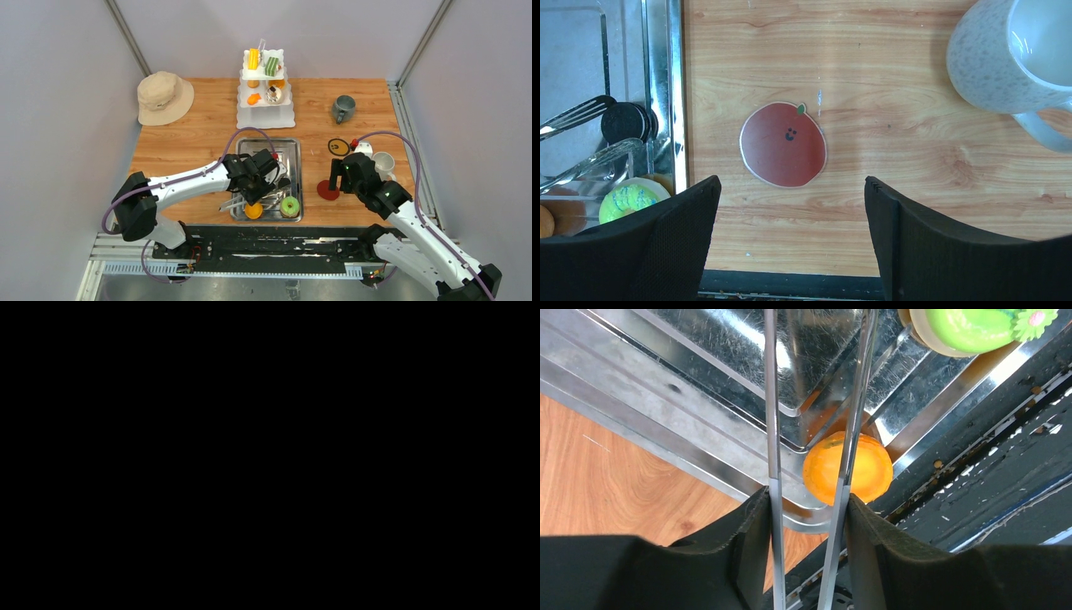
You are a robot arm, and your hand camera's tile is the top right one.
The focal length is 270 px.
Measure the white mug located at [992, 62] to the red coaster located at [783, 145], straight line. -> About 17.8 cm
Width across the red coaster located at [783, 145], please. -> About 8.3 cm
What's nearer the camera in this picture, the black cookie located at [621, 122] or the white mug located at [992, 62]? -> The white mug
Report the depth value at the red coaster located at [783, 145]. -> About 26.6 cm
